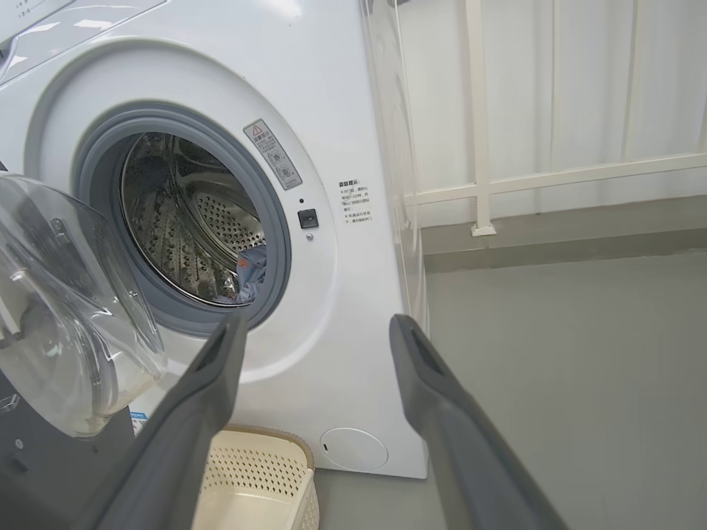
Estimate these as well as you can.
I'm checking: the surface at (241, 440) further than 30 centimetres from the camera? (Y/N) Y
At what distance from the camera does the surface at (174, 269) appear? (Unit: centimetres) About 71.3 centimetres
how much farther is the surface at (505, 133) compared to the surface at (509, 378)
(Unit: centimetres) About 35.8 centimetres
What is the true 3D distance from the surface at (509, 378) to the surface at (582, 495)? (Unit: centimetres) About 24.1 centimetres
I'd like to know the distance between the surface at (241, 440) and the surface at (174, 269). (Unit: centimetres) About 36.8 centimetres
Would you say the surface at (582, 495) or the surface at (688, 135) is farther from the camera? The surface at (688, 135)
